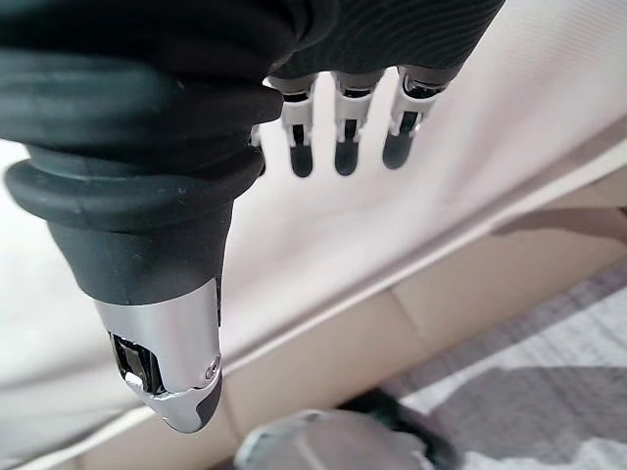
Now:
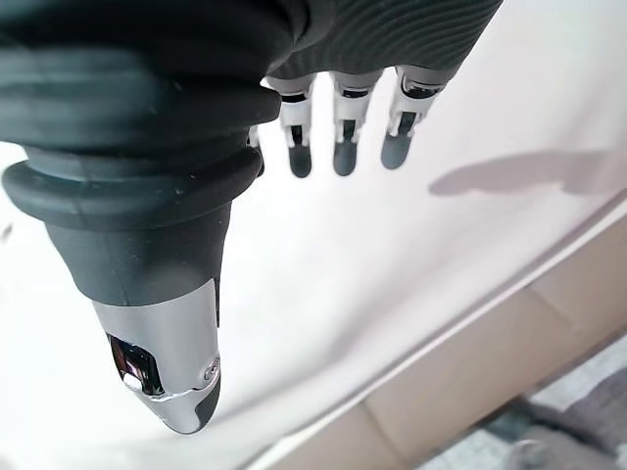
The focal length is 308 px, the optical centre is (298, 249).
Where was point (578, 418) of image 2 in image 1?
[438, 424]
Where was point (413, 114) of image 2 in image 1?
on the gripper
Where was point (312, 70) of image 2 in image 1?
on the gripper
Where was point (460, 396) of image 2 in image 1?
[310, 384]
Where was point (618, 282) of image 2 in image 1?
[469, 296]
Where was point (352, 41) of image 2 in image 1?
on the gripper
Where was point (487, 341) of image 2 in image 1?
[342, 334]
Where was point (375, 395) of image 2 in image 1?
[231, 374]
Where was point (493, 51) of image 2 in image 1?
hidden
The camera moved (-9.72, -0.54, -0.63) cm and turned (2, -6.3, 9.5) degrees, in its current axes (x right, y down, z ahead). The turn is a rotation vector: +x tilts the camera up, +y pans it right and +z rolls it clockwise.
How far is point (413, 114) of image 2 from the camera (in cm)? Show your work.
In image 1: it moves with the camera, so can't triangulate
Depth by eye ≈ 13.8 cm
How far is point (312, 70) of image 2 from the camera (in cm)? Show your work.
In image 1: it moves with the camera, so can't triangulate
Depth by eye ≈ 9.5 cm
